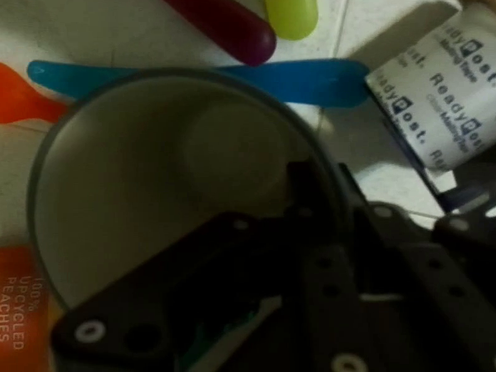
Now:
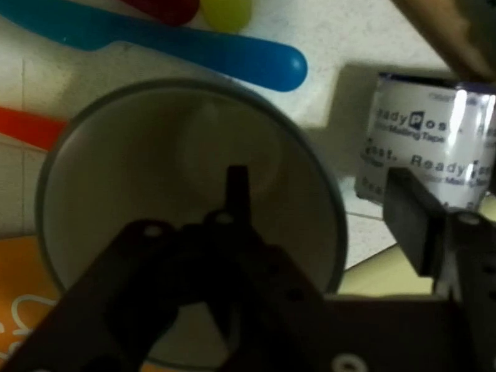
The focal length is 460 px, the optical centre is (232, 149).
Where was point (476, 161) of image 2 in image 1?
moved
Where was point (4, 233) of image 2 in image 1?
hidden
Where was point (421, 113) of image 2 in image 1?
moved
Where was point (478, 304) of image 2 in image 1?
on the gripper
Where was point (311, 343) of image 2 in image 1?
on the gripper
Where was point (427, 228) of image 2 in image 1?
on the gripper
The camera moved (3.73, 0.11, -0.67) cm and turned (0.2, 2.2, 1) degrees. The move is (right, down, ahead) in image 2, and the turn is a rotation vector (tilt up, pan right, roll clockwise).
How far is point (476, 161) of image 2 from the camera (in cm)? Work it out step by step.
Match in image 1: it moved, so can't triangulate
Depth by eye: about 17.1 cm
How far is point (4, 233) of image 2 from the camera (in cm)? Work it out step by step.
Match in image 1: hidden, so can't triangulate
Depth by eye: about 26.8 cm
